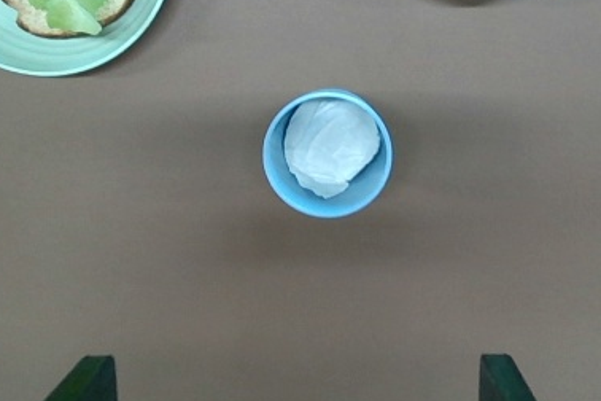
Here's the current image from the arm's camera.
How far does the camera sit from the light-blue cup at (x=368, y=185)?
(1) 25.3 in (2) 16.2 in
2

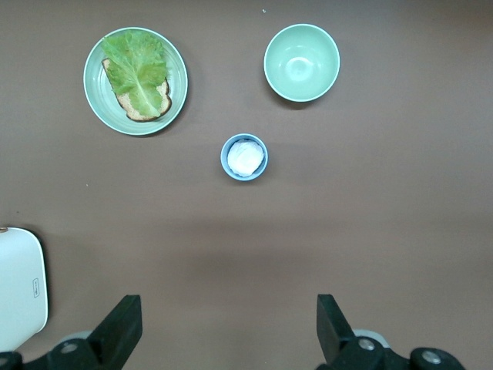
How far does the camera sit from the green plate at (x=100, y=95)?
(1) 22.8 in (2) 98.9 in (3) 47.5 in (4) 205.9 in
1

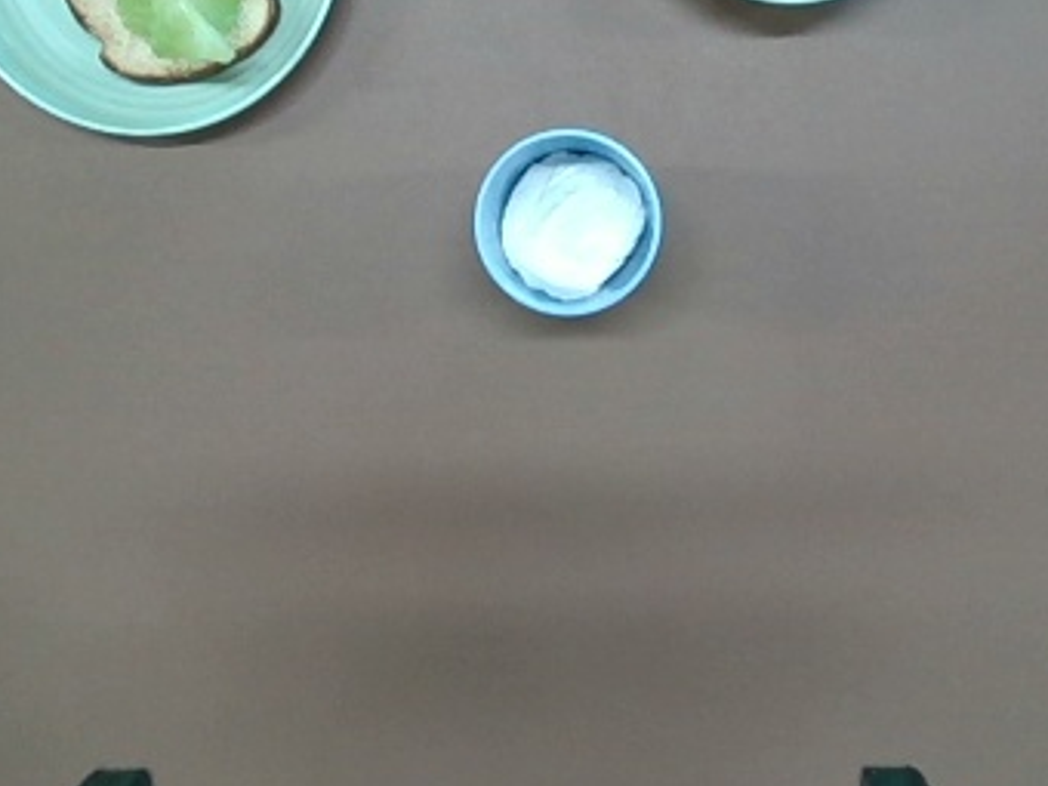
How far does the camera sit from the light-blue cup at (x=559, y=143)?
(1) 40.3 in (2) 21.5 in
2

